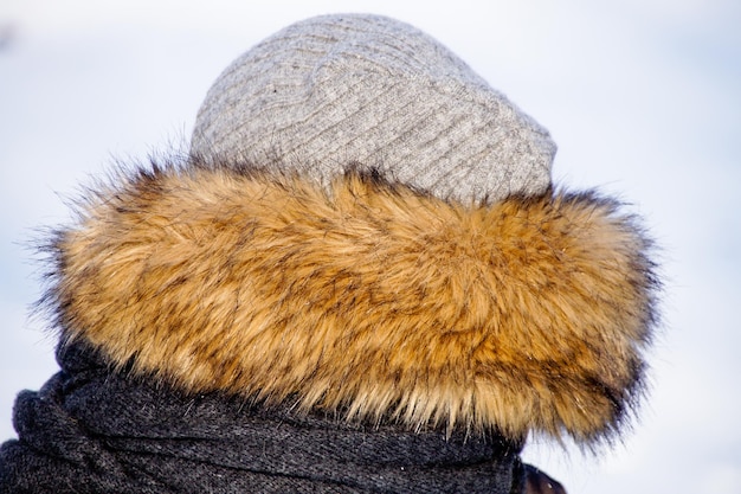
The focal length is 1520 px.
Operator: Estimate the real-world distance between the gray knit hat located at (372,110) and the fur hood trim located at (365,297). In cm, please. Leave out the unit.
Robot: 13.8
